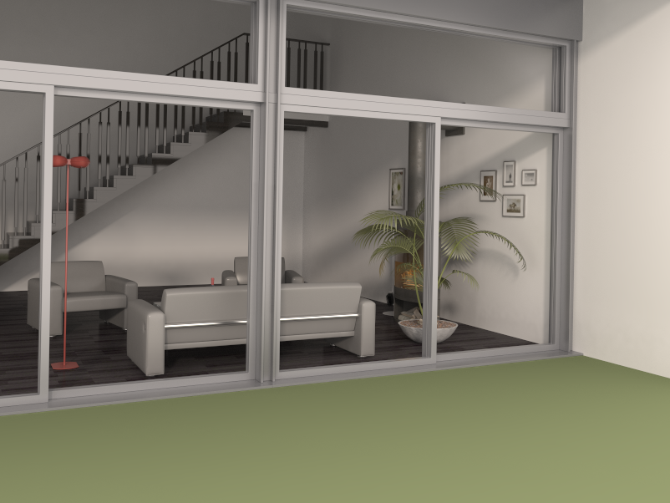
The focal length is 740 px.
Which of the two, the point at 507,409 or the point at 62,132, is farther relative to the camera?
the point at 62,132

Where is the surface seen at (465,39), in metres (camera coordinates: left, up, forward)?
(-1.59, 2.57, 8.82)

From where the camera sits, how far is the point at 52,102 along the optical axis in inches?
201

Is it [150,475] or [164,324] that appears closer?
[150,475]

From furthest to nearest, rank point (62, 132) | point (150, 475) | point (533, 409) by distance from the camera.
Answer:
1. point (62, 132)
2. point (533, 409)
3. point (150, 475)

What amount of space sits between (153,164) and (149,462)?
7.56 meters

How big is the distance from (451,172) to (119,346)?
442cm

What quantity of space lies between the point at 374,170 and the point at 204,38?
4.67 meters

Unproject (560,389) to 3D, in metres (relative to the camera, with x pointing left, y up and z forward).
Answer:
(-1.78, -1.09, 5.89)

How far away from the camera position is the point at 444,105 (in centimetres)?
651

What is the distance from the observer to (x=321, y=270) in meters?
12.6

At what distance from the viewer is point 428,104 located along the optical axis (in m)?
6.44

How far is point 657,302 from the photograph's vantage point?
21.1ft

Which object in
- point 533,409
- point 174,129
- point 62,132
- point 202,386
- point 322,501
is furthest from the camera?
point 174,129

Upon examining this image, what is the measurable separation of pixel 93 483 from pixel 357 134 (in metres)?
8.25

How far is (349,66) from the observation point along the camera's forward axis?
11.6m

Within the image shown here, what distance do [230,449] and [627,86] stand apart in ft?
15.6

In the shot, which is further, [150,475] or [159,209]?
[159,209]

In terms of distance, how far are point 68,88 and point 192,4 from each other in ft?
28.3

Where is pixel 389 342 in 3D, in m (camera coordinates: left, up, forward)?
(-0.57, -0.94, 7.71)

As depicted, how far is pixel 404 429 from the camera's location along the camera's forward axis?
4816mm

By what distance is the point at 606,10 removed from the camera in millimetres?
6819

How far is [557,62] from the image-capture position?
7.21 m
